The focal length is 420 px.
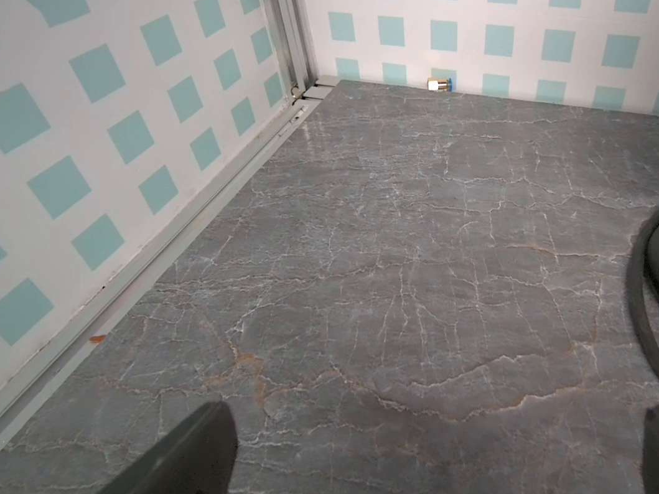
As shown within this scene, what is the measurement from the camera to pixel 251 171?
14.16 inches

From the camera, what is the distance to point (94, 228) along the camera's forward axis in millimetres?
351

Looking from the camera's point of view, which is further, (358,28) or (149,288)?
(358,28)

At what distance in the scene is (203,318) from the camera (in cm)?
27.1

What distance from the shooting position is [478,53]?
401 mm

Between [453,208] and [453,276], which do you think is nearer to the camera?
[453,276]

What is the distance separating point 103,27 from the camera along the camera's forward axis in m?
0.317

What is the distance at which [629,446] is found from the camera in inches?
6.74

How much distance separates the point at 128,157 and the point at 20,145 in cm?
6.9

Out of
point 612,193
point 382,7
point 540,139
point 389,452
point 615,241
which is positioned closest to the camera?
point 389,452

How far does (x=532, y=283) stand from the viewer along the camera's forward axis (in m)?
0.236

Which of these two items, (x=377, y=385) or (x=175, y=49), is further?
(x=175, y=49)

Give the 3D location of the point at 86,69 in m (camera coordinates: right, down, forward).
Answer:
(-0.157, -0.113, 0.317)

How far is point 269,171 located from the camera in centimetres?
35.6

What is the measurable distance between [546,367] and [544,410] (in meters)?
0.021

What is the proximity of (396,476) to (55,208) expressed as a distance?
27.1 cm

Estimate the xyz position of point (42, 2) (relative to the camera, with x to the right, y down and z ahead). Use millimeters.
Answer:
(-167, -140, 286)

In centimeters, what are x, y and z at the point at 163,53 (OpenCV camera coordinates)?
(-12.7, -14.7, 36.1)

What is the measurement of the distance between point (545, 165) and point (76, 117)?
0.337 meters

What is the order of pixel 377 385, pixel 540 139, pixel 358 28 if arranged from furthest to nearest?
pixel 358 28, pixel 540 139, pixel 377 385

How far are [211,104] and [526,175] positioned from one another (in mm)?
294

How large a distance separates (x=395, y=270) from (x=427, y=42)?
0.913 feet

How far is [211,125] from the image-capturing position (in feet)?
1.381
